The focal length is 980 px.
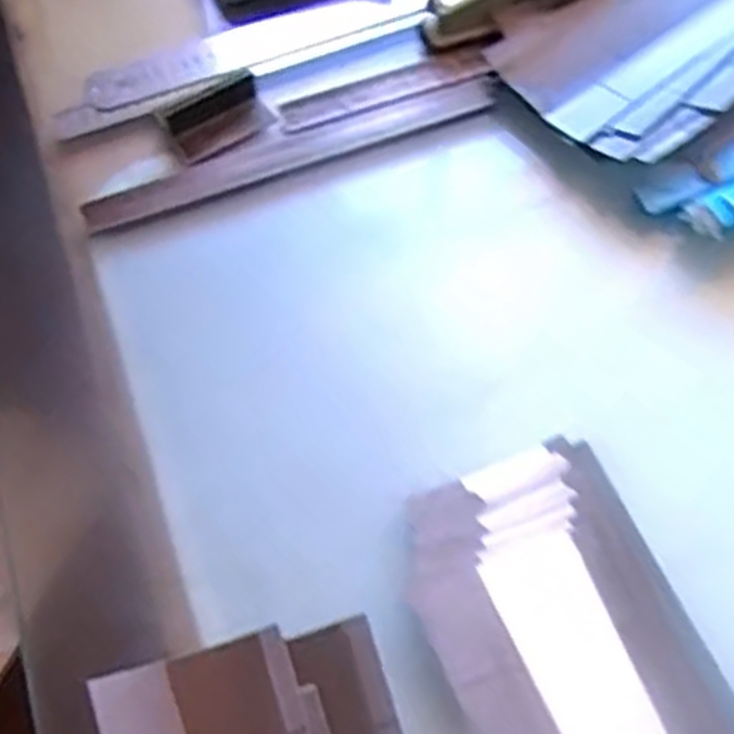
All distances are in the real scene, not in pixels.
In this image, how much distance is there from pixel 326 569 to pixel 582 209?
0.967 ft

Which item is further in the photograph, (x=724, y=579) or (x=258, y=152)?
(x=258, y=152)

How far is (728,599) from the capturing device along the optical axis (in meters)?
0.539

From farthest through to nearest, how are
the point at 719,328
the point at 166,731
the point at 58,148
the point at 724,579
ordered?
1. the point at 58,148
2. the point at 719,328
3. the point at 724,579
4. the point at 166,731

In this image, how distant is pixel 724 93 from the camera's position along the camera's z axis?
65.1 centimetres

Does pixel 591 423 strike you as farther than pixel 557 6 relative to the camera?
No

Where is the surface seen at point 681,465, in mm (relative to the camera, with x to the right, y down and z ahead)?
(171, 52, 575)

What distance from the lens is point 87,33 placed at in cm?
75.0

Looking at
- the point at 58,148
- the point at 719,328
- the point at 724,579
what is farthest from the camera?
the point at 58,148

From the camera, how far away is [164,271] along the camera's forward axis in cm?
61.3

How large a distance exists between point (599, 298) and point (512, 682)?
0.794ft

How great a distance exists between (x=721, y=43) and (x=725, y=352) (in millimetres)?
225

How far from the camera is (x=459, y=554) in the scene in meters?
0.522

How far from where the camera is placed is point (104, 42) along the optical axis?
2.475 feet

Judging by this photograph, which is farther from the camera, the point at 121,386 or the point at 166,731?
the point at 121,386

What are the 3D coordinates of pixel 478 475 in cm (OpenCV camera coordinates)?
(5.9, 5.7, 55.3)

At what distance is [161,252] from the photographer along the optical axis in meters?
0.624

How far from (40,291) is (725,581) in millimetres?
738

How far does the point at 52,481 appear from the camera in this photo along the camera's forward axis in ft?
3.387

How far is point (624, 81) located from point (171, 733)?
0.490 m

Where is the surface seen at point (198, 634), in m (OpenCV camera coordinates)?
(-0.087, 0.136, 0.518)

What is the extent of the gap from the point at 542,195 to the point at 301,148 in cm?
16.5

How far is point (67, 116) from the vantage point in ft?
2.242
